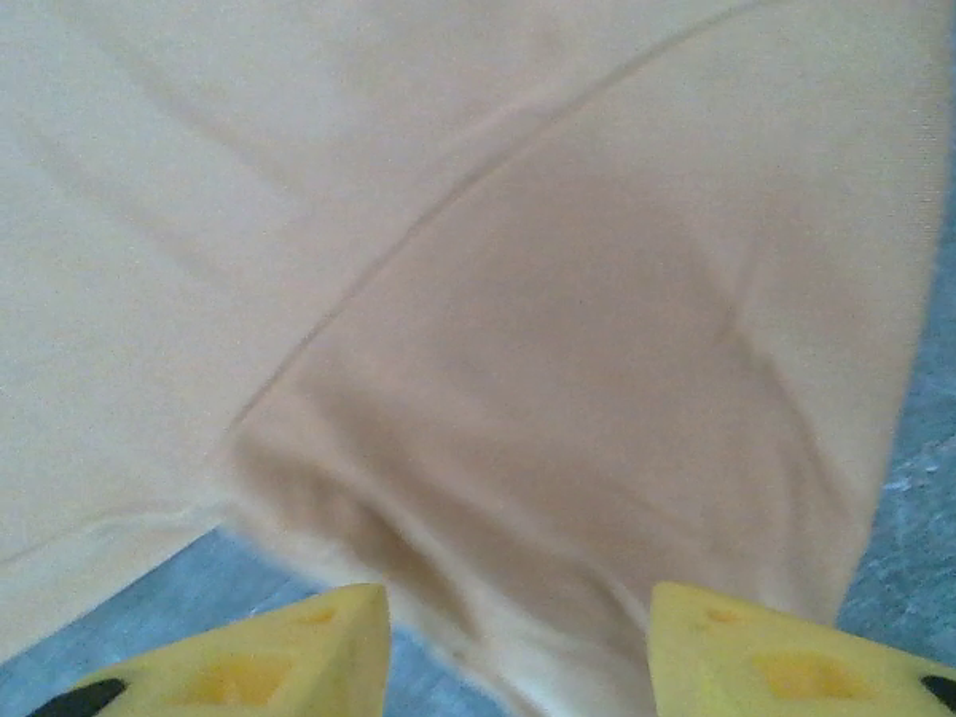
Quick one: gripper-relative move to the sleeve near (638, 368), all three components, in cm?
Answer:
right: 2.6; up: 1.6; forward: 5.2
